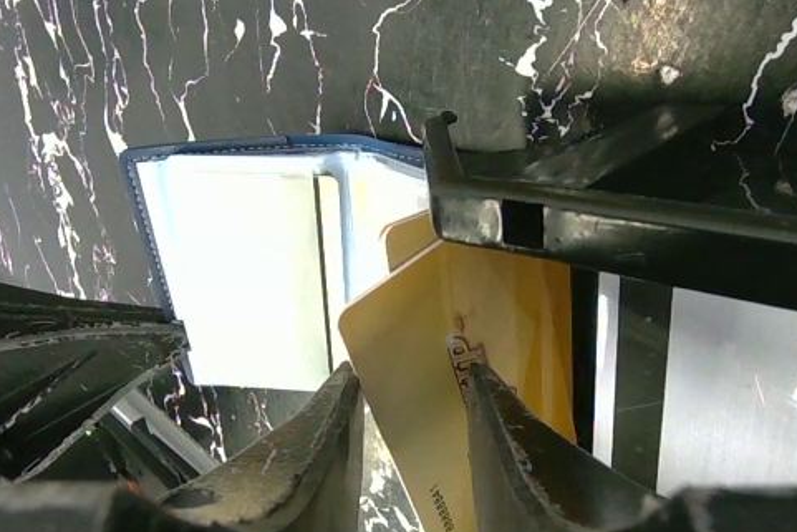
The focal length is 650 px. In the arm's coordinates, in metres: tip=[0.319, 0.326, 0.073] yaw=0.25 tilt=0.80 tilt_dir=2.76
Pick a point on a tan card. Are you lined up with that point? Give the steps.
Tan card: pixel (461, 305)
Going straight down, the gripper lands at: (550, 294)
Error right in the picture ≈ 0.007 m (measured parallel to the ground, though from here the point appears left of the landing spot)
Error up in the picture ≈ 0.019 m
Picture right, in the arm's axes = (cos(yaw), sin(yaw)) = (cos(0.25), sin(0.25)) = (0.969, 0.247)
Picture up, in the arm's axes = (-sin(yaw), cos(yaw)) = (-0.247, 0.969)
Move = error right × picture right + error up × picture up = 0.007 × (0.969, 0.247) + 0.019 × (-0.247, 0.969) = (0.002, 0.020) m
Goal = tip + move = (0.319, 0.326) + (0.002, 0.020) = (0.321, 0.346) m
Length of the move = √(0.002² + 0.020²) = 0.02010 m
Lined up (within 0.02 m)? 0.02010 ≥ 0.02, so no
